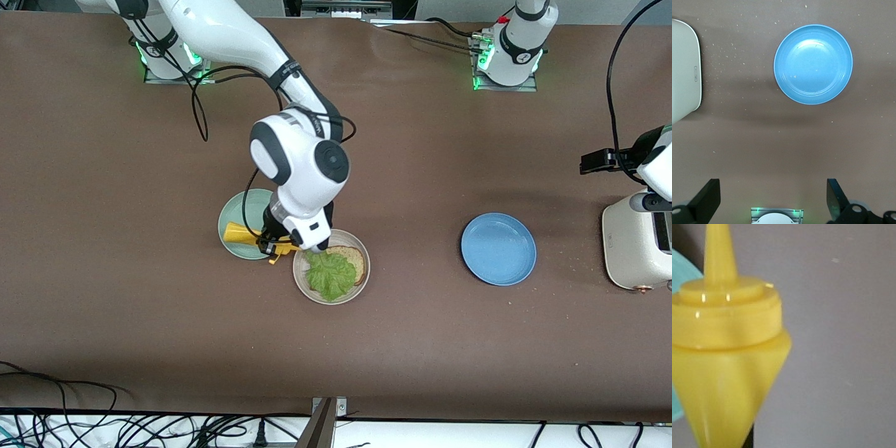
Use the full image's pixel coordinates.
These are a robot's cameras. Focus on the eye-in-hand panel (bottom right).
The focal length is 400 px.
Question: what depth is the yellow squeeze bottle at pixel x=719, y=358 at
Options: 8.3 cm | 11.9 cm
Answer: 11.9 cm

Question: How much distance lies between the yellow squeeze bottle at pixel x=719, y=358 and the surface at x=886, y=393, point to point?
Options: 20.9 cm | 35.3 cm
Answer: 35.3 cm

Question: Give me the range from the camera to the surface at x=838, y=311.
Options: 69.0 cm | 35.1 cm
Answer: 35.1 cm

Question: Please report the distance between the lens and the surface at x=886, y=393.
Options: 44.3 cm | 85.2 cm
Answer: 44.3 cm

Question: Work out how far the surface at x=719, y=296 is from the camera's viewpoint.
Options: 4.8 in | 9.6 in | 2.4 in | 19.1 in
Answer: 4.8 in

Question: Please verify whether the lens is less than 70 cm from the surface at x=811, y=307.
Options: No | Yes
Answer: Yes

